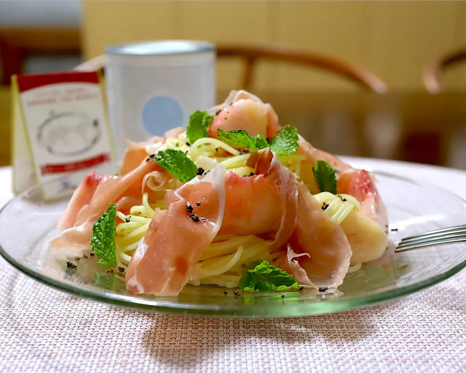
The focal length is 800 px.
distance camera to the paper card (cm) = 62.2
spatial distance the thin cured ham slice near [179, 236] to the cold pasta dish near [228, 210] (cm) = 3.7
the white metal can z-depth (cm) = 65.6
